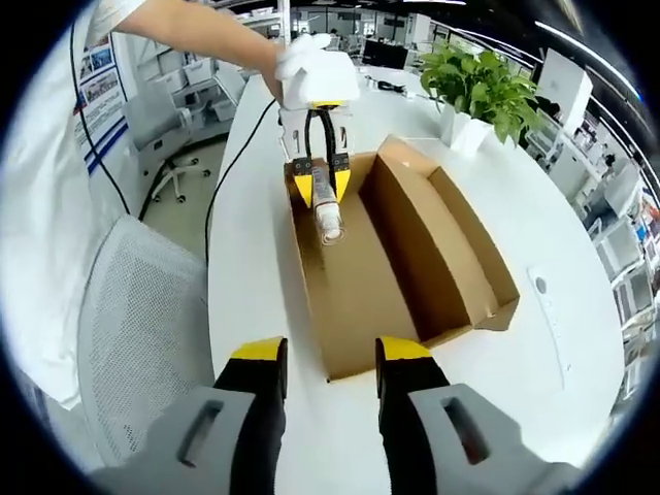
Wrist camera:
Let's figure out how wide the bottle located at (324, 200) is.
2.9 cm
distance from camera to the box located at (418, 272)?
27.6 cm
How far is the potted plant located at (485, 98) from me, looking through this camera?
31.3 cm
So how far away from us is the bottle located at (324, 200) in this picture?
25.6 cm
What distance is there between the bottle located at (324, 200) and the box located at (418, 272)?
15.6 cm
